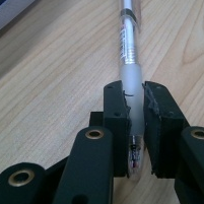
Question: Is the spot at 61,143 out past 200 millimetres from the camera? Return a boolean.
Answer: False

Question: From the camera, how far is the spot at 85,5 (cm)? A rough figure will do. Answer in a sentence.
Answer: The distance between the lens and the spot at 85,5 is 15 centimetres.

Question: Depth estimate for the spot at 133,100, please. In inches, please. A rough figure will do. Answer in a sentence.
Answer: The spot at 133,100 appears at a camera distance of 4 inches.

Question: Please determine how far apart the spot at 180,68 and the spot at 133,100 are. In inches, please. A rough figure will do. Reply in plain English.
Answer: Straight-line distance, the spot at 180,68 to the spot at 133,100: 2 inches.

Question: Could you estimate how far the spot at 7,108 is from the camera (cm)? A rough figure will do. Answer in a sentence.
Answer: Relative to the camera, the spot at 7,108 sits at a depth of 12 centimetres.

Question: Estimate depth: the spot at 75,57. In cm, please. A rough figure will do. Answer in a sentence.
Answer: Along the camera's viewing axis, the spot at 75,57 is 13 centimetres out.

